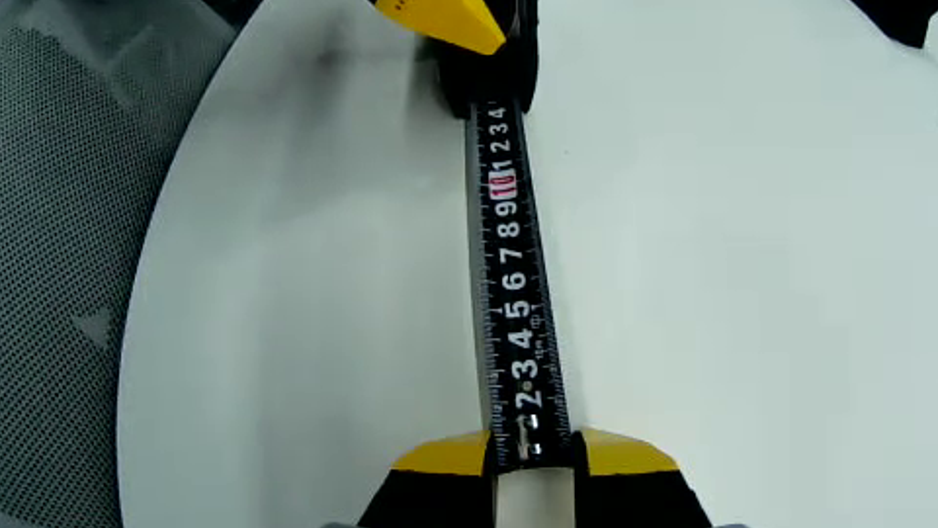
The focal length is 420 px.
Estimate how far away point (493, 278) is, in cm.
13.8
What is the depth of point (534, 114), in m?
0.189
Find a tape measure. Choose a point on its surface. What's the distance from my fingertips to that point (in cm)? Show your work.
Where the fingertips would meet: at (536, 428), depth ≈ 12.5 cm
Tape measure: at (522, 382), depth ≈ 12.1 cm
Forward = object depth - fingertip depth = 12.1 - 12.5 = -0.4 cm
Right of the fingertips ≈ -0.4 cm
Down from the fingertips ≈ -1.8 cm
Distance = √(forward² + right² + down²) = √((-0.4)² + (-0.4)² + (-1.8)²) = 1.9 cm
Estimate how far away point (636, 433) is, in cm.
12.4
